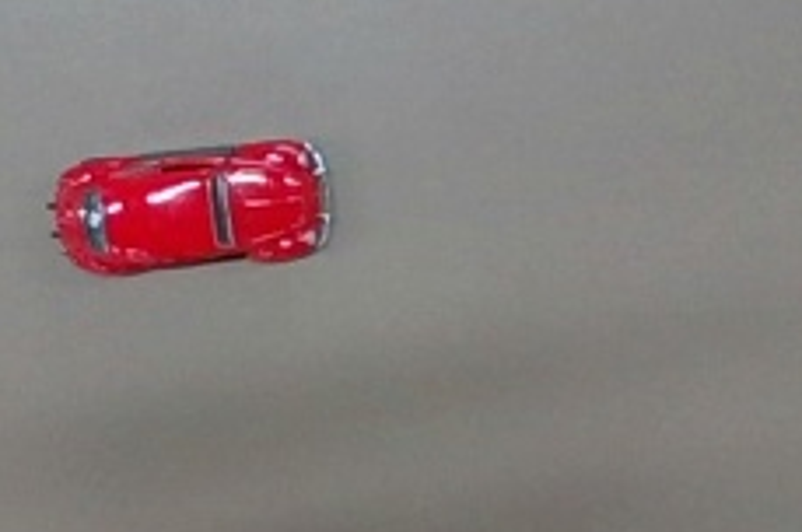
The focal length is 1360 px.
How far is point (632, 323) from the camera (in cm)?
57.6
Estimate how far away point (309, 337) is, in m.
0.577
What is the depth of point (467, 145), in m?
0.559
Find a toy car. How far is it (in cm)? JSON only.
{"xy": [201, 204], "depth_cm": 55.4}
